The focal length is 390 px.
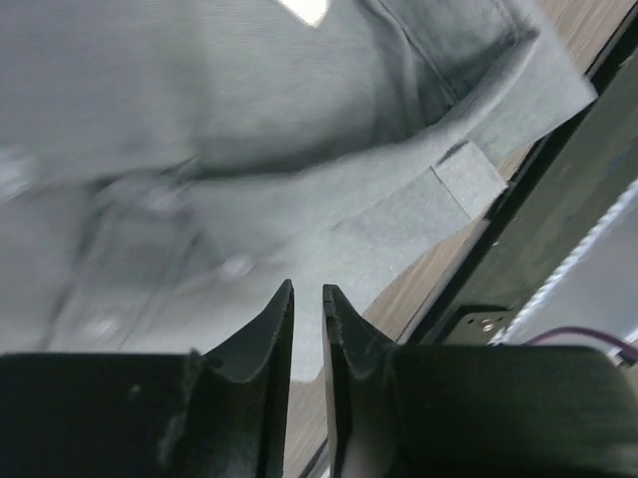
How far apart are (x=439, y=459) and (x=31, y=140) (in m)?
0.153

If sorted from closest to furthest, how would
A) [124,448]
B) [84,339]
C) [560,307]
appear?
[124,448] < [84,339] < [560,307]

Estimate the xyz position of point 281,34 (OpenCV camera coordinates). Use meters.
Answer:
(-0.014, -0.075, 0.142)

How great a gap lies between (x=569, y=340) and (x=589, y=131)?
0.339 m

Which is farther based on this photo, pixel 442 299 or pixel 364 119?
pixel 442 299

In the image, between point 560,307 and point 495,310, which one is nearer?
point 495,310

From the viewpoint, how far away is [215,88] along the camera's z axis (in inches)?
5.68

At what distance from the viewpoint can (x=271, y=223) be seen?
172mm

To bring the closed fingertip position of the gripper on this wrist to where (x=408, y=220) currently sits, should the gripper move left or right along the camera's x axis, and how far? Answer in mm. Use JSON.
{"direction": "right", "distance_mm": 46}

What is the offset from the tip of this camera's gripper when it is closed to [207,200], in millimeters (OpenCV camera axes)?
(-43, -35, 12)

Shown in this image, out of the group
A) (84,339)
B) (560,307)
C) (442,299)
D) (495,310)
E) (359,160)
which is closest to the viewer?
(359,160)

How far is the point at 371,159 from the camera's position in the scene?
15.5cm

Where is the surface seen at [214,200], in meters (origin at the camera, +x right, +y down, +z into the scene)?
(-0.043, -0.017, 0.162)

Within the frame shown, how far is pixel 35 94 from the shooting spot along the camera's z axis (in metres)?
0.122

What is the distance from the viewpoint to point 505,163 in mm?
234

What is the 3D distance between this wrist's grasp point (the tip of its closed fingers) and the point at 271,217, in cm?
3.9

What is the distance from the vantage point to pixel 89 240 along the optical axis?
0.159m

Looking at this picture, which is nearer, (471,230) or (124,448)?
(124,448)

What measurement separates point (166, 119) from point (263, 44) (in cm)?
4.5

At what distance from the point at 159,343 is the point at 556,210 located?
0.284 meters

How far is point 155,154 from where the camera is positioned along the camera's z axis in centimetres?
15.0

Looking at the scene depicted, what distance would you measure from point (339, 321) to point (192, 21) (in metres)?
0.107

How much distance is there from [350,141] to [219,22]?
0.074 m

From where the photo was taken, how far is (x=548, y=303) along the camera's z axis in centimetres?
38.8

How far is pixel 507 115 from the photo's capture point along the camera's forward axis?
169 mm

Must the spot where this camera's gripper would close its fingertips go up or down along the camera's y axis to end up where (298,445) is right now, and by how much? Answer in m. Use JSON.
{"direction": "down", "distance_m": 0.178}

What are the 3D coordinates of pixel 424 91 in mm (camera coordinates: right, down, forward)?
(47, -68, 175)
